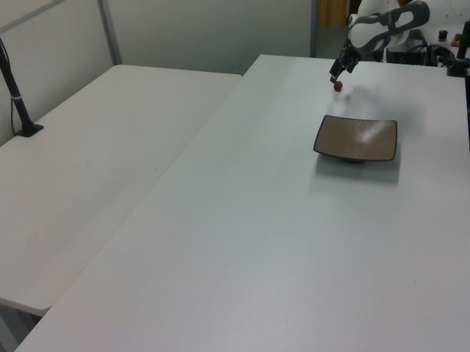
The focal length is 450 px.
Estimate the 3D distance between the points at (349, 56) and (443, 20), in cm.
38.7
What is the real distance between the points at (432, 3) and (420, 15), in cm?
3.6
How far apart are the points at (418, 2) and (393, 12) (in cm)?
7.1
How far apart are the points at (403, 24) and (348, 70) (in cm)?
44.5
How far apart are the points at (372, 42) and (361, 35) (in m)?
0.037
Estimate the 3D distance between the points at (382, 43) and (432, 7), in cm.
19.0
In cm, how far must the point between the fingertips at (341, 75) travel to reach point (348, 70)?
4.4
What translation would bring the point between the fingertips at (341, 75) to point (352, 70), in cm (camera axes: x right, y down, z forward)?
4.1, -2.2, 0.6
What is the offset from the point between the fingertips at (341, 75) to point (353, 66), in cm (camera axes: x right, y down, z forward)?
4.2, -3.2, -0.6
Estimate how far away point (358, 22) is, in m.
1.269
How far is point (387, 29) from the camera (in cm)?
119.9
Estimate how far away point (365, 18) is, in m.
1.254
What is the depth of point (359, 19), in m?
1.274
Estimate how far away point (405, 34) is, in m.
1.295
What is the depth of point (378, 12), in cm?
131.8
